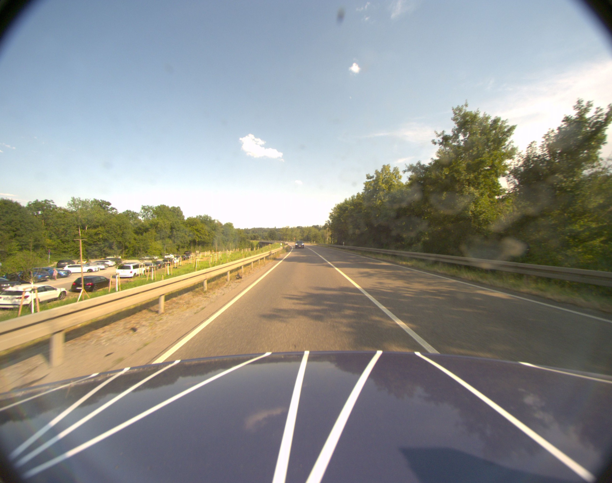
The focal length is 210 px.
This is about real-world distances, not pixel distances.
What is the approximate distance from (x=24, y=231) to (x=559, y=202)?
68.7 m

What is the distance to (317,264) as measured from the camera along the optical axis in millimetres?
15357

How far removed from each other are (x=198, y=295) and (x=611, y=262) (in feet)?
42.9

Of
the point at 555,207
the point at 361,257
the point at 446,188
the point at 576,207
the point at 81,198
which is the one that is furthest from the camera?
the point at 81,198

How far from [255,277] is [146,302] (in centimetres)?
620

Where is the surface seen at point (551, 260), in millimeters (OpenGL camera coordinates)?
(8998, -615, -7914)

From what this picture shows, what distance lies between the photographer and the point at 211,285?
8626mm

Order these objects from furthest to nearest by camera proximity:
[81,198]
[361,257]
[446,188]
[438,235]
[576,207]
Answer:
[81,198], [361,257], [438,235], [446,188], [576,207]

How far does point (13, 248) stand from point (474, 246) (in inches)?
2478

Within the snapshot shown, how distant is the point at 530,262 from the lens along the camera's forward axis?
28.0 feet

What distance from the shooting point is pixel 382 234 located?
2637cm

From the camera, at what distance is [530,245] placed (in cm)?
880

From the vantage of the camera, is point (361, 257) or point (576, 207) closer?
point (576, 207)

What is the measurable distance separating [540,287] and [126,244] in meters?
82.4

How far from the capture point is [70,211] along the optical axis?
2377 inches

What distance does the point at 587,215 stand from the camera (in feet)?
24.7

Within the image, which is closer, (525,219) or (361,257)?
(525,219)

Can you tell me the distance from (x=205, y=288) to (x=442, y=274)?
32.7 feet

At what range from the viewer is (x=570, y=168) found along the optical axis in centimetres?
770

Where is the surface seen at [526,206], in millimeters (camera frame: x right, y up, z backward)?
(9310, 1594, -9142)

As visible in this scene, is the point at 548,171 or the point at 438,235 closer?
the point at 548,171

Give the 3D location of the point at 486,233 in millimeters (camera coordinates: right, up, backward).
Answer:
(9258, 519, -11072)

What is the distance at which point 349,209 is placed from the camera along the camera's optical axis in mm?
40440
